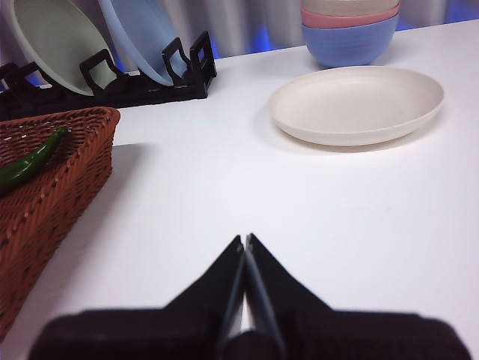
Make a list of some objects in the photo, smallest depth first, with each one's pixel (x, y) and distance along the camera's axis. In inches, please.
brown wicker basket: [35, 217], 9.5 in
green chili pepper: [17, 172], 14.5 in
white oval plate: [362, 105], 17.0 in
pink bowl: [311, 19], 20.0 in
blue bowl: [333, 47], 20.2 in
light blue plate: [144, 29], 23.0 in
white oval plate: [57, 35], 23.1 in
black dish rack: [21, 99], 23.8 in

